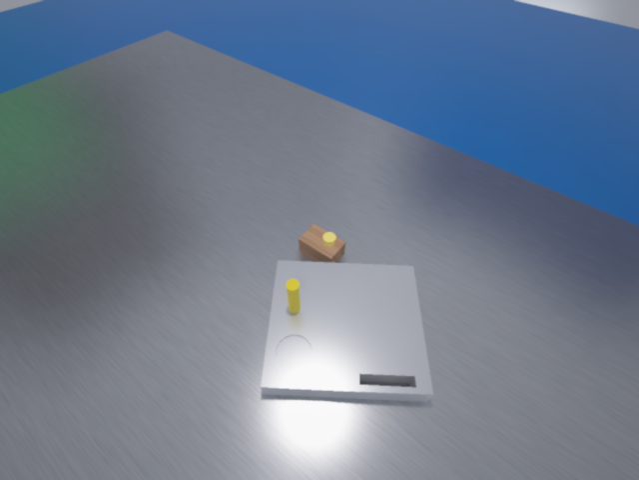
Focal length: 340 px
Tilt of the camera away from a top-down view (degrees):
38
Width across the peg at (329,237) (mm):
21
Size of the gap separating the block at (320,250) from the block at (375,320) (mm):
6
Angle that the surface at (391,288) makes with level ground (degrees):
0
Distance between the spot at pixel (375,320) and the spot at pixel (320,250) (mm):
142
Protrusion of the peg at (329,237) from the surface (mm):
12
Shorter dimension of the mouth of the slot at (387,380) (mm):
14
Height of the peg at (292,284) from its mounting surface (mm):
64
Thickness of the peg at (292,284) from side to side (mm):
17
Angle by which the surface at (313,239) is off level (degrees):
1
